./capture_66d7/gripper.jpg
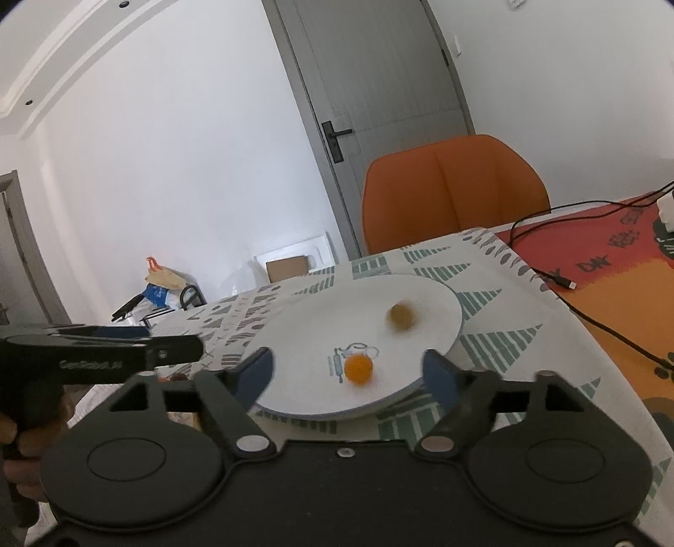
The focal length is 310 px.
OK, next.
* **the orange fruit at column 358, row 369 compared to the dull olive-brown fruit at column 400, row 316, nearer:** The orange fruit.
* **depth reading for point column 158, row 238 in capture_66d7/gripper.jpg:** 183.1cm.
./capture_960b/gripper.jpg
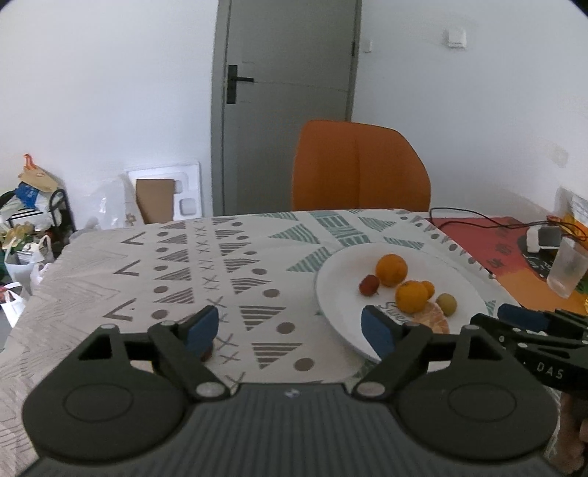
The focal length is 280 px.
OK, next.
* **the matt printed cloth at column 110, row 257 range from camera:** 34.8cm.
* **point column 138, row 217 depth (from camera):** 142.7cm.
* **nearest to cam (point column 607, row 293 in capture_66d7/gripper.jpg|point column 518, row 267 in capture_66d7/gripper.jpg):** Point column 607, row 293 in capture_66d7/gripper.jpg.
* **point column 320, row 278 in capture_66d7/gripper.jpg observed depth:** 52.2cm.
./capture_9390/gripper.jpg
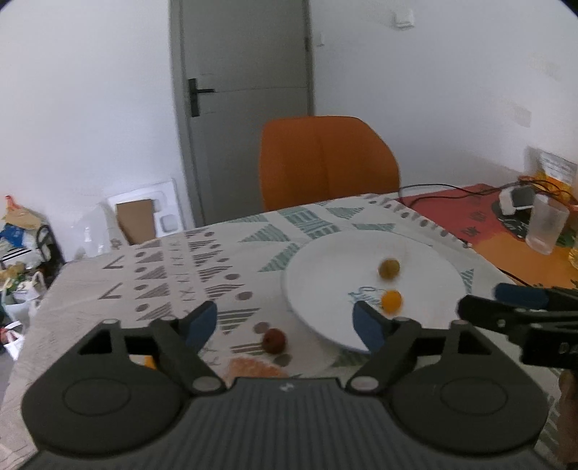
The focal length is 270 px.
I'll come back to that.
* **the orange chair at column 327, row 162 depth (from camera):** 81.4cm.
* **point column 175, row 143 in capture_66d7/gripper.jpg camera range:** 160.1cm.
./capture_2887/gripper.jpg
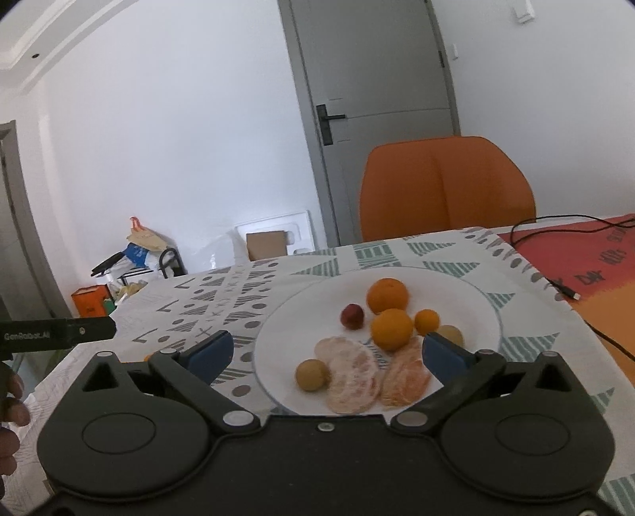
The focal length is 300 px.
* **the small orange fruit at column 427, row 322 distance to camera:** 25.0cm.
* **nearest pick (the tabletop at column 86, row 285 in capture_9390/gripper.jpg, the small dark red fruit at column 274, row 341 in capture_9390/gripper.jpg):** The small dark red fruit.
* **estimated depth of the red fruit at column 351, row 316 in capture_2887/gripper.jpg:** 28.7cm.
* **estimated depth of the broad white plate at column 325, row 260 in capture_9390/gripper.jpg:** 33.6cm.
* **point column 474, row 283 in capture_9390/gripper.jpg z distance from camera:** 30.1cm.
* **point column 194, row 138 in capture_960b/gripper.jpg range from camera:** 145.0cm.
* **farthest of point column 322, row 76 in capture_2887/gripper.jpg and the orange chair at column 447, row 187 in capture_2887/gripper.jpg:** Point column 322, row 76 in capture_2887/gripper.jpg.
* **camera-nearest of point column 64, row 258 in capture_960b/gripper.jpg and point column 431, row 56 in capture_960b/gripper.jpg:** Point column 64, row 258 in capture_960b/gripper.jpg.
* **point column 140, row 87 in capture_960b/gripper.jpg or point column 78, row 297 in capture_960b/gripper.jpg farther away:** Point column 140, row 87 in capture_960b/gripper.jpg.
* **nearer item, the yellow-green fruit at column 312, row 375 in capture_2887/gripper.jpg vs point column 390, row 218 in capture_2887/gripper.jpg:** The yellow-green fruit at column 312, row 375 in capture_2887/gripper.jpg.
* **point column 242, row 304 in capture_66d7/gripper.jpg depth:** 53.2cm.
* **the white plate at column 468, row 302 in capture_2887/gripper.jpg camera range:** 24.6cm.
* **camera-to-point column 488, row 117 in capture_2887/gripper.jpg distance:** 113.4cm.
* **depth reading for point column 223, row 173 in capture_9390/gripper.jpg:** 162.1cm.
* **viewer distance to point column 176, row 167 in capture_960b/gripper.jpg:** 148.0cm.
